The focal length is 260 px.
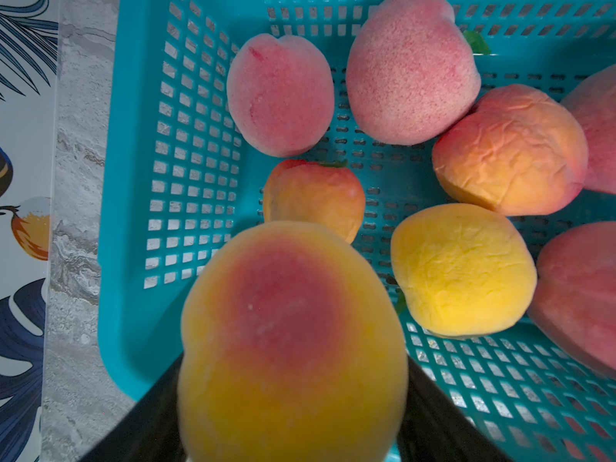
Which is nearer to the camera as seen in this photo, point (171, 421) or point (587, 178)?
point (171, 421)

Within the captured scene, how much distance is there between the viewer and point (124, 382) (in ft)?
0.454

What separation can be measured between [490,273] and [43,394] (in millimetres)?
437

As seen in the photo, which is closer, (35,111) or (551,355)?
(551,355)

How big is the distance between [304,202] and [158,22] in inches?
4.79

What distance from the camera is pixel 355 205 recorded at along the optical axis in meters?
0.165

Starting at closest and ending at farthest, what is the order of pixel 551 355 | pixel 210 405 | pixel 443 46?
pixel 210 405, pixel 443 46, pixel 551 355

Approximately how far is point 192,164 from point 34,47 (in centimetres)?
29.1

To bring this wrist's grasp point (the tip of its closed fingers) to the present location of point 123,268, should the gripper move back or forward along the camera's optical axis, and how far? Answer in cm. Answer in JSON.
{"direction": "forward", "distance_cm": 3.8}

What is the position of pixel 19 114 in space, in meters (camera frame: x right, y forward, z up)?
(-0.319, 0.263, 0.120)

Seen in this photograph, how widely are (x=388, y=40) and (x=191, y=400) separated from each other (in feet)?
0.560

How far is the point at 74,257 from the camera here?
263 millimetres

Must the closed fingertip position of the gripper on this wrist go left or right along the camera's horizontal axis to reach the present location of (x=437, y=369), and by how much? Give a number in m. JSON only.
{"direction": "right", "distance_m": 0.088}

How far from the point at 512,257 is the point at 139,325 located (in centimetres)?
20.9

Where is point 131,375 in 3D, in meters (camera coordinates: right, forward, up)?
(-0.096, 0.138, -0.073)

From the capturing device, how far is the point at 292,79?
0.495 ft

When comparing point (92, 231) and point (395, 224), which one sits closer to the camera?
point (395, 224)

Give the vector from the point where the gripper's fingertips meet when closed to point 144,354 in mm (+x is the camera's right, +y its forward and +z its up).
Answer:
(-89, 49, -20)

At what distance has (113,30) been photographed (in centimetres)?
24.4

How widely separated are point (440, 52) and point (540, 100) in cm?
5.8

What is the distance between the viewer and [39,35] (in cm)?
27.0

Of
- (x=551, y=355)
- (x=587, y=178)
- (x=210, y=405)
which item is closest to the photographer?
(x=210, y=405)

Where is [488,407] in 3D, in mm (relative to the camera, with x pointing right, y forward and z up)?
(102, 156, -93)

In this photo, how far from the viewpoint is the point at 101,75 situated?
248mm

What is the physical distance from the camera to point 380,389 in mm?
75

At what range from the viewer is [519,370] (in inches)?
7.01

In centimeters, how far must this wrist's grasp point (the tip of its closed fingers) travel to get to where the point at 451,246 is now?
10.4
